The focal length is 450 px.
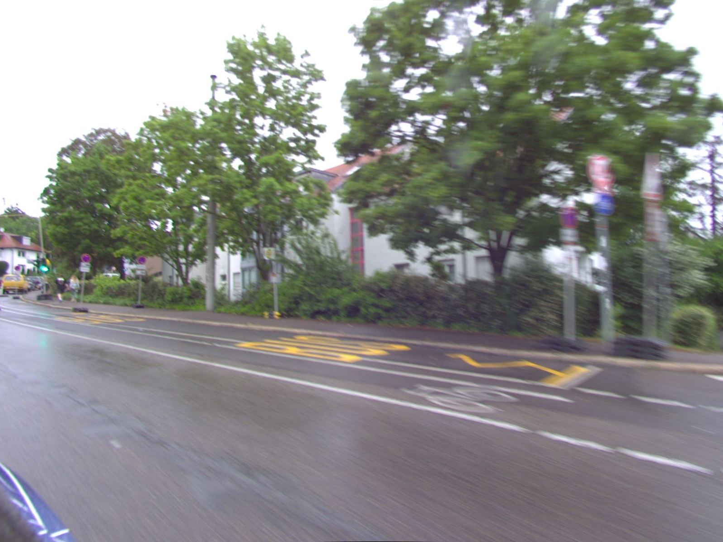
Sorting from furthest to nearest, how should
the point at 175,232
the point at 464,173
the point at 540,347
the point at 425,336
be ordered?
the point at 175,232
the point at 425,336
the point at 464,173
the point at 540,347

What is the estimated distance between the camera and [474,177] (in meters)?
9.44

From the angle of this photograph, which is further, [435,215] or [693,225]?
[693,225]

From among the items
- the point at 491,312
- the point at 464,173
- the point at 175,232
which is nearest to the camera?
the point at 464,173

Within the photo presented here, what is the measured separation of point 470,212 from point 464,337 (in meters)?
2.89

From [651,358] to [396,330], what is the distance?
237 inches

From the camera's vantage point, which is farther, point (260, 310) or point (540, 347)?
point (260, 310)

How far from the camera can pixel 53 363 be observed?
337 inches

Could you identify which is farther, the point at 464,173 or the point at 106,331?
the point at 106,331

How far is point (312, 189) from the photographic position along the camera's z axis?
22.4 meters

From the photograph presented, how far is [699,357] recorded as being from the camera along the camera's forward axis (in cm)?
756

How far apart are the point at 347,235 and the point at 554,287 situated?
16.0 m

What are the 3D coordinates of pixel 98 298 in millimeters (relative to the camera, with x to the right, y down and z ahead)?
(-16580, 1702, 29231)

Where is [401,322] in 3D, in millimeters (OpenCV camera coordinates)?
(1217, 1470, 13279)

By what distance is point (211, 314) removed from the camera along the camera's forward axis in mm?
18835

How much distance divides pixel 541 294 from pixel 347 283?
6.70 m

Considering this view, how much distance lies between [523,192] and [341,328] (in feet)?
20.4

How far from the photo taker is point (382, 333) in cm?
1130

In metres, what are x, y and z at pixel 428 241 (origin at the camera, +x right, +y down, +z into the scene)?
(1.98, -0.82, 13.15)

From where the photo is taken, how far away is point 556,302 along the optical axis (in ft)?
34.9

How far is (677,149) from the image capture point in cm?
930

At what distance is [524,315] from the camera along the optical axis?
11151mm

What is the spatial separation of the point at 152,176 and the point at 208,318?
1124cm
